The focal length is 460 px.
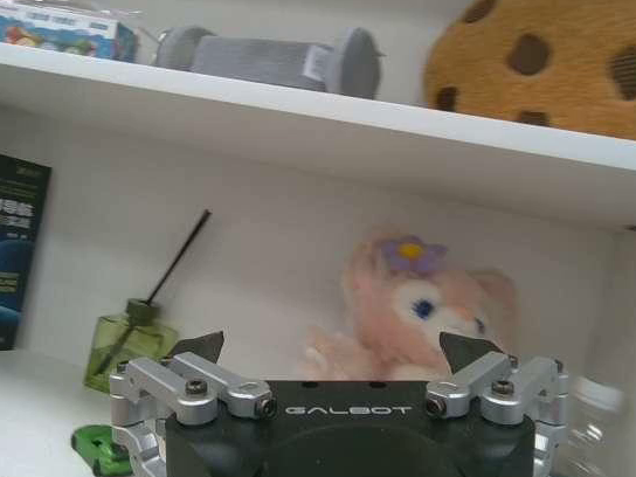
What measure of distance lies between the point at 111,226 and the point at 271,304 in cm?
3.0

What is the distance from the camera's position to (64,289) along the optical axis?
7.6cm

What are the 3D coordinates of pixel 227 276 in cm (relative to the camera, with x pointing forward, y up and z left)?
(6.9, -0.6, 1.4)

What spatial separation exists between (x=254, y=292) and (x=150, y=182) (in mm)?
24

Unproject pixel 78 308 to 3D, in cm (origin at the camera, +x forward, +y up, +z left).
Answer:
(7.5, -1.2, 4.0)

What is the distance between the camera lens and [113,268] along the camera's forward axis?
74 millimetres

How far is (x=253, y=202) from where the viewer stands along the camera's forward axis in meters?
0.068

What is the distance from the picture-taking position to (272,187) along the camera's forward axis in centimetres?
6.8

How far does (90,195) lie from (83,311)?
1.9 centimetres

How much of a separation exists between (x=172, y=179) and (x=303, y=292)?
0.089 ft

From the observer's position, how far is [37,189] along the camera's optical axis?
0.249 feet

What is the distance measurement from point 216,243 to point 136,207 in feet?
0.050

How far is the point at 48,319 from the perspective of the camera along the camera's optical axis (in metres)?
0.077

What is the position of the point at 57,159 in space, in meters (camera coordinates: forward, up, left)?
(0.076, 0.013, 0.044)

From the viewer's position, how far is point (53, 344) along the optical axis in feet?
0.251

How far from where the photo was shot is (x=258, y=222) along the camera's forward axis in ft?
0.223

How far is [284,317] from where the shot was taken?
67mm

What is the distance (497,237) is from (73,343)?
6.9 cm
